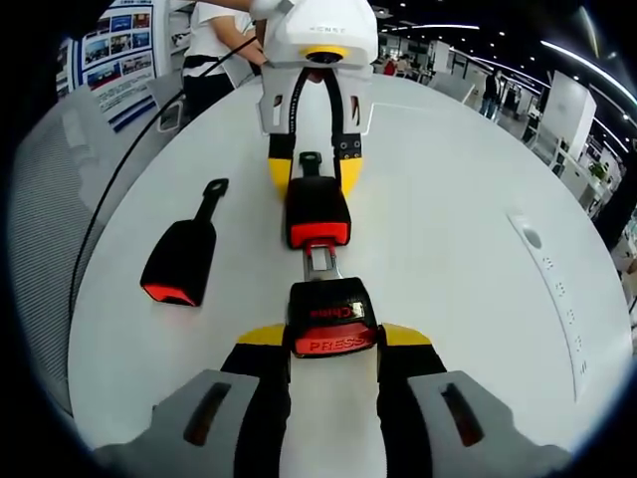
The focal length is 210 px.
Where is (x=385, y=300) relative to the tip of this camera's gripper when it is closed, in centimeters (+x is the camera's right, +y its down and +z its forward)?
(4.0, -1.7, 1.7)

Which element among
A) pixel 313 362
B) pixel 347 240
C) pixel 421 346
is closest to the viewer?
pixel 421 346

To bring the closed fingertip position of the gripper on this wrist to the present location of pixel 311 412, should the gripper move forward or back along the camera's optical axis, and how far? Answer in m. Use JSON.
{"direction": "back", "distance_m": 0.033}

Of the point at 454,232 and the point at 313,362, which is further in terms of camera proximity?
the point at 454,232

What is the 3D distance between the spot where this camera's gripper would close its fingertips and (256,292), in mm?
61

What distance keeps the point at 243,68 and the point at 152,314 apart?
4.123 feet

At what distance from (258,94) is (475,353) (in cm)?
82.5

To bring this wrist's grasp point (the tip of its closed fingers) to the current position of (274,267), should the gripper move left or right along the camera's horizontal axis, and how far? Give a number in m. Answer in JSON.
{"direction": "left", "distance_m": 0.043}

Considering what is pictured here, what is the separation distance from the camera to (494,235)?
7.25 inches

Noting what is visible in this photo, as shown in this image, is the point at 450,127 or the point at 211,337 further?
the point at 450,127

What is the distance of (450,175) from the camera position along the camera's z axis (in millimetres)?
252

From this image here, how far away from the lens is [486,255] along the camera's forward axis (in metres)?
0.167

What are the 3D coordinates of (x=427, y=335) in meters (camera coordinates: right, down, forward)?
(0.072, 0.068, 0.124)

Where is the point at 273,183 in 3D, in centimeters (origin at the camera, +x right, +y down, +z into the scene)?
(-5.8, -6.0, 22.8)

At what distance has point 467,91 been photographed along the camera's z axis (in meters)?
0.783

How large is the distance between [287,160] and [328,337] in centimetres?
14.0

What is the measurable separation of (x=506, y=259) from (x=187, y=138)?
56.9 cm

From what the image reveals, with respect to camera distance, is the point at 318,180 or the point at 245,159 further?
the point at 245,159

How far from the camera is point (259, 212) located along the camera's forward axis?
0.648 ft

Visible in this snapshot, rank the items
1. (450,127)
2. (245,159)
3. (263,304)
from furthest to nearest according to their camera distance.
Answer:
(450,127) > (245,159) > (263,304)

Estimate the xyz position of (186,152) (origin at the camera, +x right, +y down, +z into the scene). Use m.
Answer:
(-0.249, -0.152, 0.299)

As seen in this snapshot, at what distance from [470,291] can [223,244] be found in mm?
218

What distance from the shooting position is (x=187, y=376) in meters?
0.096

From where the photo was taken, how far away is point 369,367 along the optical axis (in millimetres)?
112

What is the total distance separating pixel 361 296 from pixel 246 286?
0.085 metres

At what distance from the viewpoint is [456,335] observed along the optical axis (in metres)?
0.122

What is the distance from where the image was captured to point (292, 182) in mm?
185
